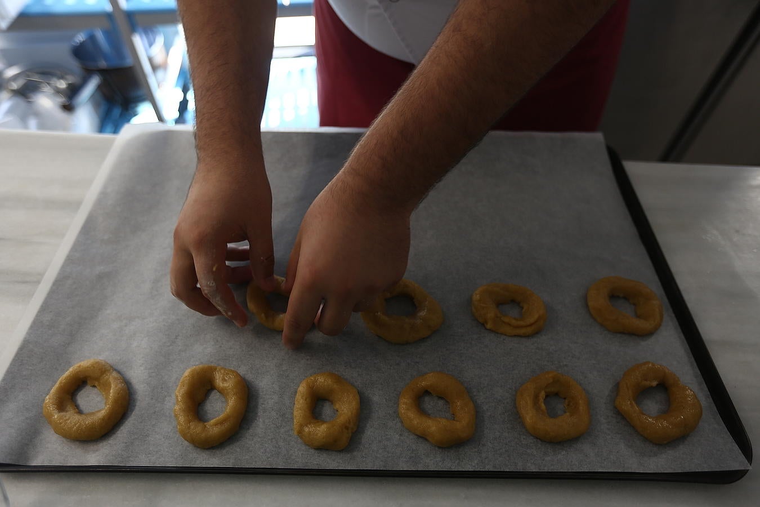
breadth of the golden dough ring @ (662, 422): 0.07 m
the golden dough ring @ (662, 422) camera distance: 0.46 m
